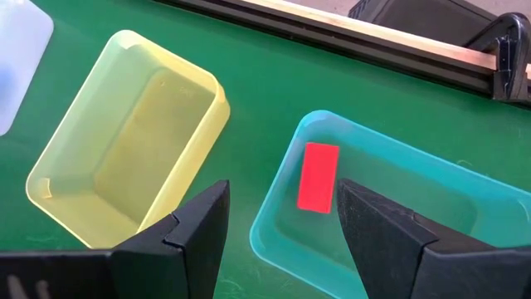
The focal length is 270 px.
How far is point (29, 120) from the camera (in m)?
0.365
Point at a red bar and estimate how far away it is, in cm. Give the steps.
Location: (318, 176)
Opposite edges: (312, 210), (323, 144)
Size in pixels = sqrt((323 - 312)^2 + (210 - 144)^2) = 67 px
Actual size ≈ 6.4 cm
Distance from the camera = focal length * actual size / size in pixels = 270 * 6.4 / 67 = 25.8 cm
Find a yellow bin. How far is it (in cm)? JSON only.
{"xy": [124, 158], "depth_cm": 32.8}
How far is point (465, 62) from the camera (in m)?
0.265
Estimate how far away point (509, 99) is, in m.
0.245
